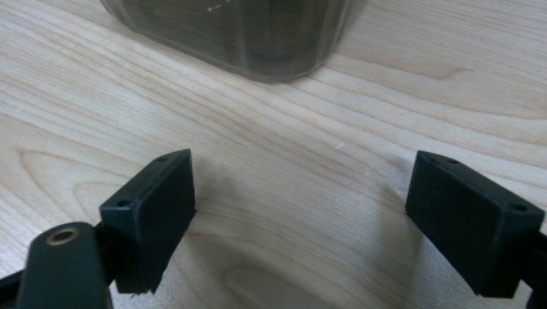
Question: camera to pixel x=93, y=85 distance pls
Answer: 0.130 m

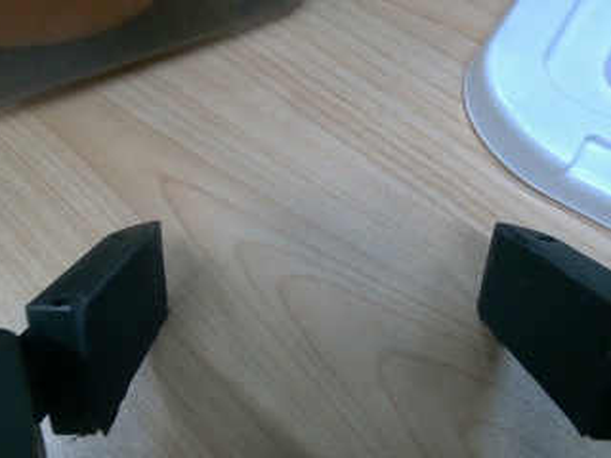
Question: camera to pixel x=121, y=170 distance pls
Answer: 0.119 m

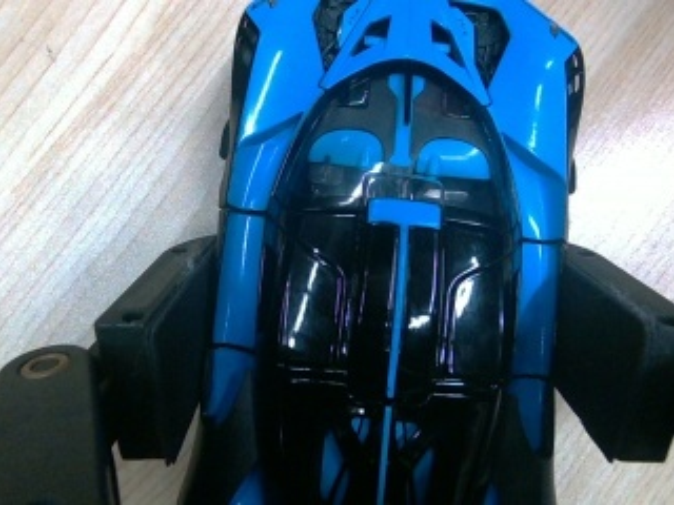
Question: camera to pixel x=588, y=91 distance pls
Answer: 0.111 m

